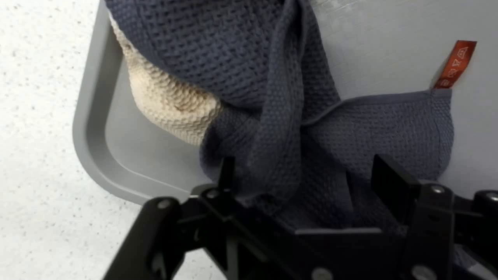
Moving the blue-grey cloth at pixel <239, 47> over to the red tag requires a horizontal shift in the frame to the right.
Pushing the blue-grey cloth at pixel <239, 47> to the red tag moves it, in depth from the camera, farther
